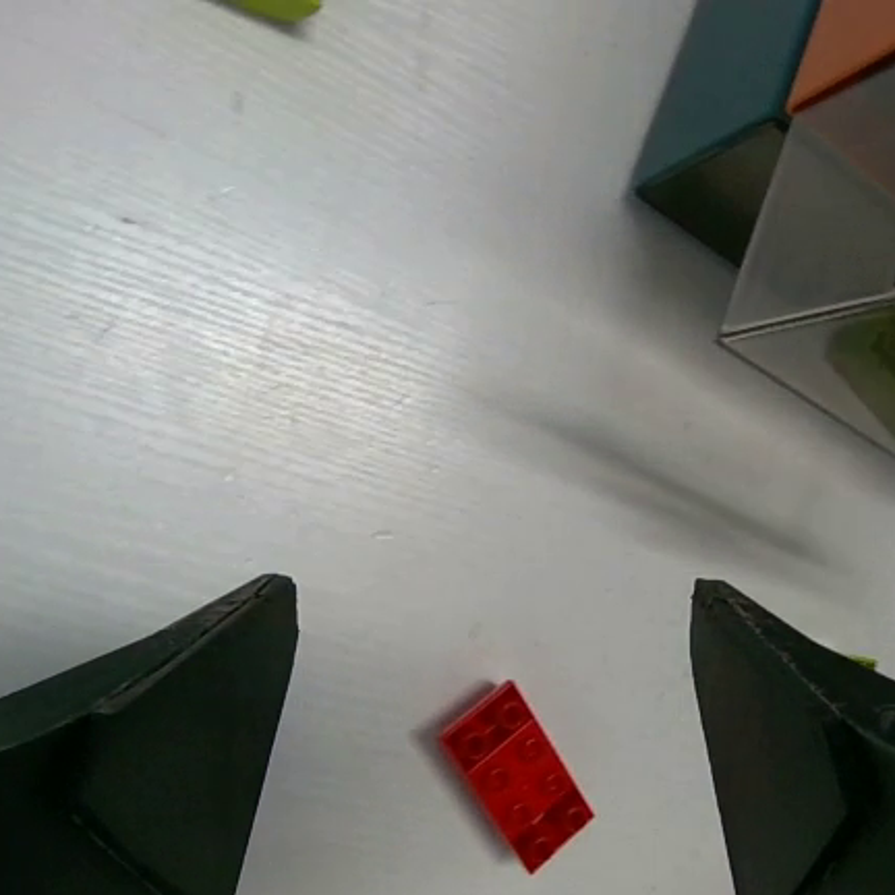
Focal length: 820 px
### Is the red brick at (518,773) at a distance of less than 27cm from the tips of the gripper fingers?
yep

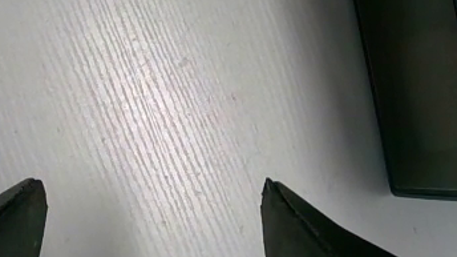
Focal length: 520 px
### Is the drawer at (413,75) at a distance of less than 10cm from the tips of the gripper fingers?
nope

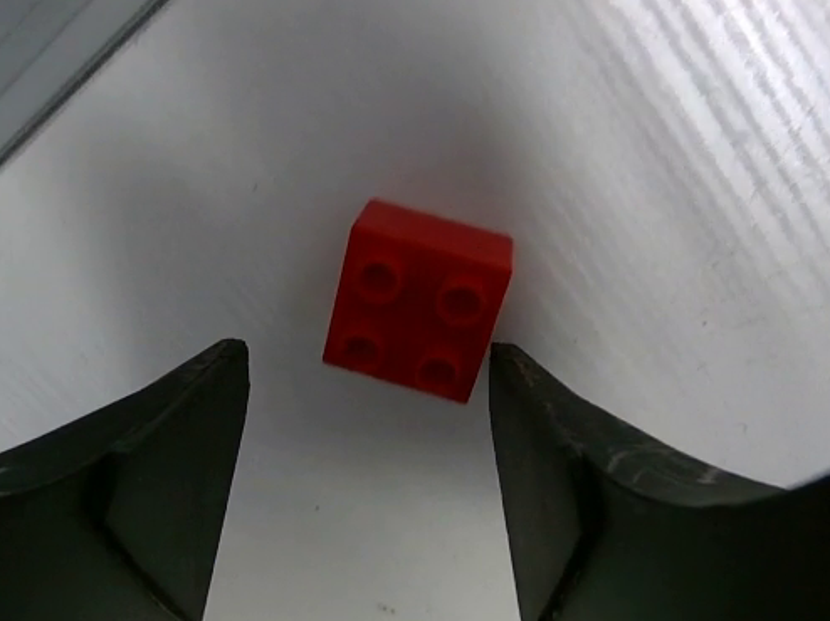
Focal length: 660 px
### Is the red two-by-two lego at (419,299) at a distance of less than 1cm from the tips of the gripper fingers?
nope

